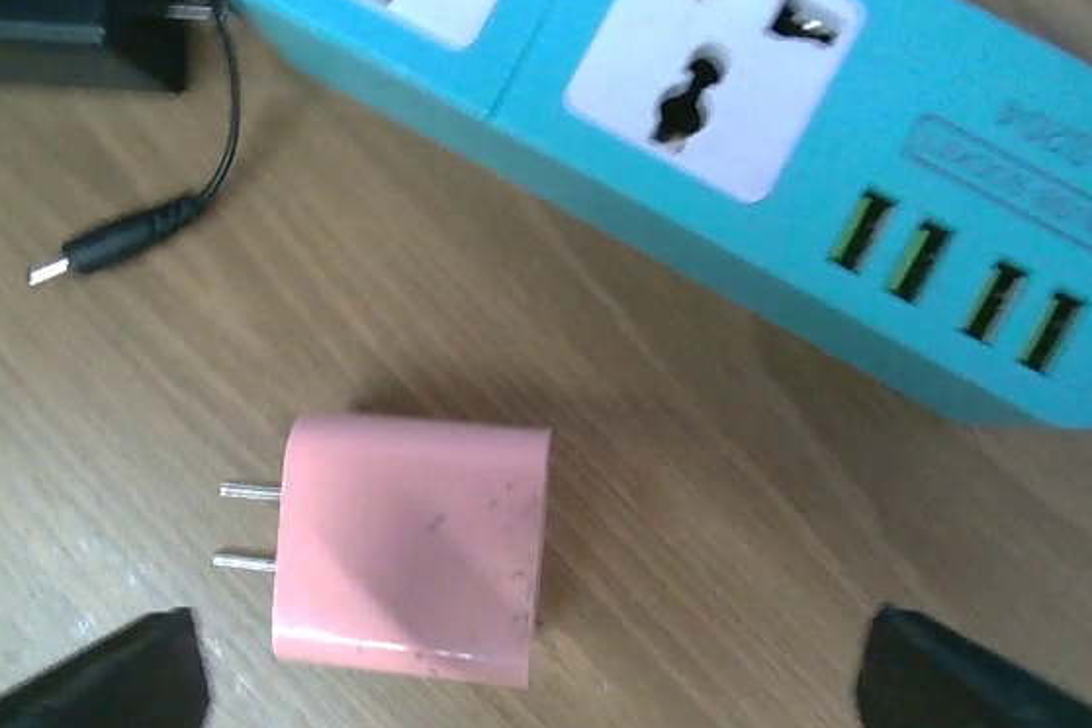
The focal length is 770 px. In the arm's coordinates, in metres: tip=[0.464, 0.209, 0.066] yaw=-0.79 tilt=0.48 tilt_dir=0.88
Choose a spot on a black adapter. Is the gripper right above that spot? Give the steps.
Black adapter: at (55, 4)
Going straight down, the gripper lands at: (542, 607)
Gap right in the picture ≈ -0.079 m
Gap up in the picture ≈ 0.097 m
Picture right, in the arm's axes = (cos(yaw), sin(yaw)) = (cos(-0.79), sin(-0.79)) = (0.704, -0.710)
Picture up, in the arm's axes = (-sin(yaw), cos(yaw)) = (0.710, 0.704)
Move = gap right × picture right + gap up × picture up = -0.079 × (0.704, -0.710) + 0.097 × (0.710, 0.704) = (0.013, 0.124) m
Goal = tip + move = (0.464, 0.209) + (0.013, 0.124) = (0.477, 0.333) m
Length of the move = √(0.013² + 0.124²) = 0.125 m
Lined up (within 0.02 m)? 0.125 ≥ 0.02, so no
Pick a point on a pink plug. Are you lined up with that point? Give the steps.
Pink plug: at (413, 519)
Going straight down, the gripper lands at: (542, 607)
Gap right in the picture ≈ -0.021 m
Gap up in the picture ≈ 0.013 m
Picture right, in the arm's axes = (cos(yaw), sin(yaw)) = (cos(-0.79), sin(-0.79)) = (0.704, -0.710)
Picture up, in the arm's axes = (-sin(yaw), cos(yaw)) = (0.710, 0.704)
Move = gap right × picture right + gap up × picture up = -0.021 × (0.704, -0.710) + 0.013 × (0.710, 0.704) = (-0.006, 0.024) m
Goal = tip + move = (0.464, 0.209) + (-0.006, 0.024) = (0.458, 0.233) m
Length of the move = √((-0.006)² + 0.024²) = 0.025 m
Lined up (within 0.02 m)? 0.025 ≥ 0.02, so no
